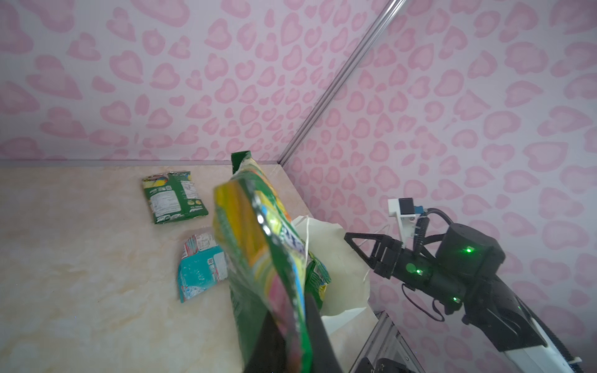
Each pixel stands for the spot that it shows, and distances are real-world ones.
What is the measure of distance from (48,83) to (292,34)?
0.537 meters

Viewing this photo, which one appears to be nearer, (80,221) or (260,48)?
(80,221)

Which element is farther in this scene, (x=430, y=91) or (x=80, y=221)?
(x=430, y=91)

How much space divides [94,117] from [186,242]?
0.328 meters

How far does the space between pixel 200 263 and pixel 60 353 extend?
0.737 ft

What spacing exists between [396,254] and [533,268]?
1.615 feet

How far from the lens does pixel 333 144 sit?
2.873 feet

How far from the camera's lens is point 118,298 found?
1.262 feet

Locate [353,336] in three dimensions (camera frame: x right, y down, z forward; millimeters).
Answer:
(192, 429, 637)

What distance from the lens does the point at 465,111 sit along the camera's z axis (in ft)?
1.975

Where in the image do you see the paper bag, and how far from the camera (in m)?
(342, 258), 0.461 m

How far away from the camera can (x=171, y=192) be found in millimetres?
541

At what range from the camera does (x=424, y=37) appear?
2.113 ft

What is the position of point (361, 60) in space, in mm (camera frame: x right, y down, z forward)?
(260, -433, 769)

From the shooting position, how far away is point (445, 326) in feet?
2.209

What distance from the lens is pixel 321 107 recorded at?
2.841 feet

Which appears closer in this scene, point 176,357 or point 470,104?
point 176,357

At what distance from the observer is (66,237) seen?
0.393 m
